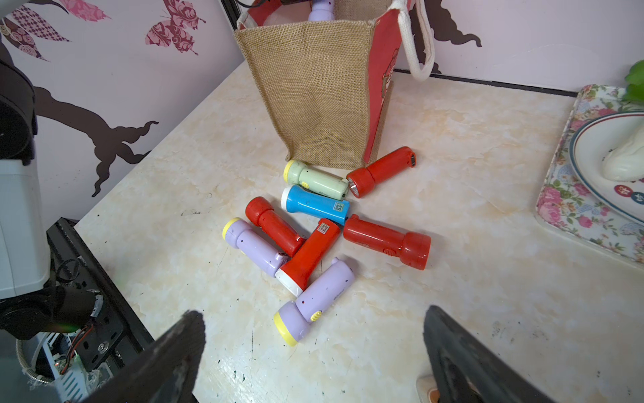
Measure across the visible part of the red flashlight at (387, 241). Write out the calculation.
Real size: about 12.1 cm
Edge pixels: (344, 228), (428, 254)
Size in pixels = sqrt((428 - 344)^2 + (254 - 228)^2) = 88 px
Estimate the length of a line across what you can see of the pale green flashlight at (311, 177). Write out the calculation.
Real size: about 12.3 cm
Edge pixels: (285, 168), (347, 191)
Size in pixels = sqrt((347 - 285)^2 + (191 - 168)^2) = 66 px
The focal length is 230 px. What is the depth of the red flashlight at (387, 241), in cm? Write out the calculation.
Depth = focal length * real size / size in pixels = 230 * 12.1 / 88 = 31.6 cm
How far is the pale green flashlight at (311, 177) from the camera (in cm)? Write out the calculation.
Depth = focal length * real size / size in pixels = 230 * 12.3 / 66 = 42.9 cm
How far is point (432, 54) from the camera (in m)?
0.358
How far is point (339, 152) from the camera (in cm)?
43.5
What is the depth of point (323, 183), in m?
0.403
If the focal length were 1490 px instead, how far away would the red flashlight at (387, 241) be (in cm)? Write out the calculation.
Depth = focal length * real size / size in pixels = 1490 * 12.1 / 88 = 204.9 cm
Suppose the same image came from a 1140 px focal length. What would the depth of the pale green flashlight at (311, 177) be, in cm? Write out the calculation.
Depth = focal length * real size / size in pixels = 1140 * 12.3 / 66 = 212.5 cm
